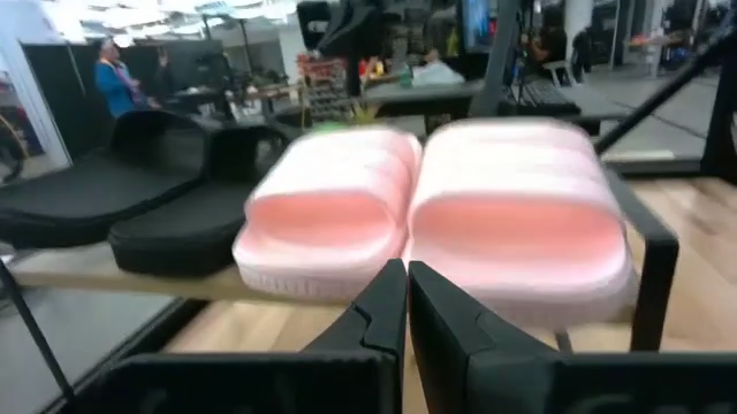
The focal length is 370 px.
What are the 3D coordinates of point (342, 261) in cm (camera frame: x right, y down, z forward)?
(-1.5, 2.7, 19.6)

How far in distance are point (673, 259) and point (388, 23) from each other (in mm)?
383

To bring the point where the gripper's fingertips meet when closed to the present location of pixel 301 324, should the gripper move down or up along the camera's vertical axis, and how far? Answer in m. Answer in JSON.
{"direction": "down", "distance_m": 0.095}

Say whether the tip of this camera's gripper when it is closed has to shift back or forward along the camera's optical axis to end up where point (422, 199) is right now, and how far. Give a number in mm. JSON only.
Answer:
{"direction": "forward", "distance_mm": 78}

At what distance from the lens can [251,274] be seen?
0.673 ft

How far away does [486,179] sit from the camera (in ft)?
0.604

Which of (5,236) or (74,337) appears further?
(74,337)

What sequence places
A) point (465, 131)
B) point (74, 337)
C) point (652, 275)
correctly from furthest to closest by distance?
point (74, 337)
point (465, 131)
point (652, 275)

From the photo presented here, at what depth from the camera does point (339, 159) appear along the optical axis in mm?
238

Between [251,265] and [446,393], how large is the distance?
0.158 meters

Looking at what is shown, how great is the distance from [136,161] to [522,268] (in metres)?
0.367

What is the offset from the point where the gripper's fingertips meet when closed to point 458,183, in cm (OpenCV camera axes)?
(3.3, -3.2, 7.6)

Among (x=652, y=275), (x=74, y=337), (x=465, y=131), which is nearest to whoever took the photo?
(x=652, y=275)

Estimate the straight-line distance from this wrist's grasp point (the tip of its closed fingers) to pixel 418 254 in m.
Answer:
0.083

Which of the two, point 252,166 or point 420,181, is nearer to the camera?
point 420,181

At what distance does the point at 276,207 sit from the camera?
0.750 feet

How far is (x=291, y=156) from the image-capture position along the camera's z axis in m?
0.258

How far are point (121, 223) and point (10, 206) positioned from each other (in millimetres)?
80

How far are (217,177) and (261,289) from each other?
0.181 m

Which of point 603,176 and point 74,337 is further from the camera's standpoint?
point 74,337

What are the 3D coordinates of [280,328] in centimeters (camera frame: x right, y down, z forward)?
(-9.1, 11.8, 37.1)

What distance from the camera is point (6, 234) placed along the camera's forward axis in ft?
0.853

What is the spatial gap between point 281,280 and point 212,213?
0.334ft

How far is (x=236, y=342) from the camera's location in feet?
1.186

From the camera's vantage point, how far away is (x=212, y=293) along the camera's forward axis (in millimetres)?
242

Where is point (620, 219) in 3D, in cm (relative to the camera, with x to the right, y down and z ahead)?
(11.2, 0.4, 16.7)

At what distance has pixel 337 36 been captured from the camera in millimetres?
423
